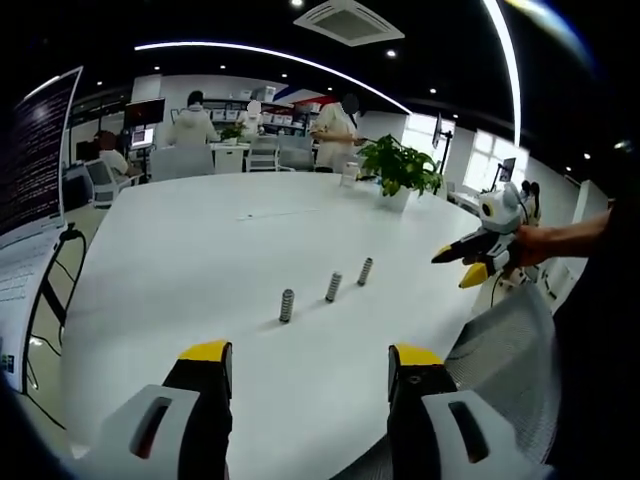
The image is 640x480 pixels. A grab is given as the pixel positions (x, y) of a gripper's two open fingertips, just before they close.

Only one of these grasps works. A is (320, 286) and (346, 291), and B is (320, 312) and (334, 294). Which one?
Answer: A

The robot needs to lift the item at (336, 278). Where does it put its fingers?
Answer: [[320, 288], [344, 287]]

